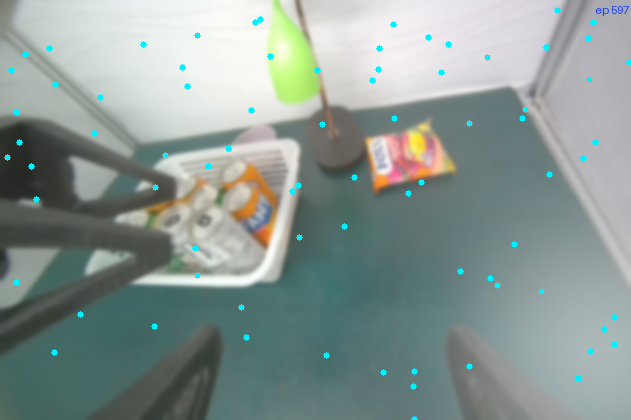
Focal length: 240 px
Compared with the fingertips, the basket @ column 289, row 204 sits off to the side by 63 millimeters to the left.
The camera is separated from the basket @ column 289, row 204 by 371 millimeters.
